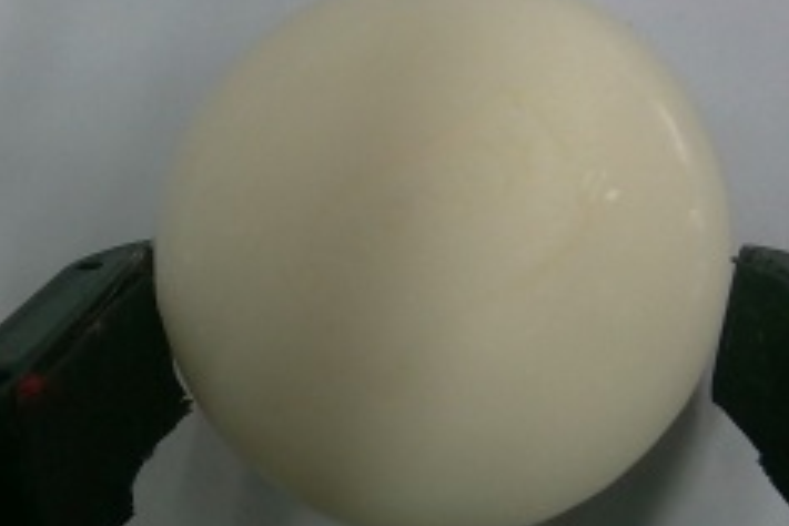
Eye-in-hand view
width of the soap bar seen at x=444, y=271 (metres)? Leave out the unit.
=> 0.064
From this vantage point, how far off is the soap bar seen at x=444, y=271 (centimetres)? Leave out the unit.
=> 7.6
